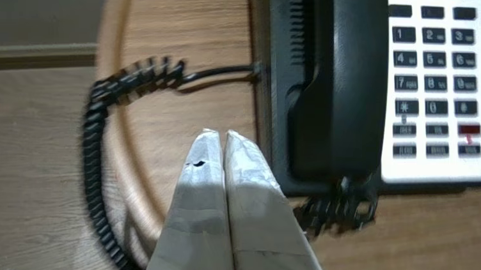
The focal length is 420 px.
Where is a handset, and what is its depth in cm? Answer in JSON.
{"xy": [336, 115], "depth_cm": 22.2}
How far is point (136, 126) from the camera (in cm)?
27.8
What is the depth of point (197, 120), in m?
0.28
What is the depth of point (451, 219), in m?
0.30
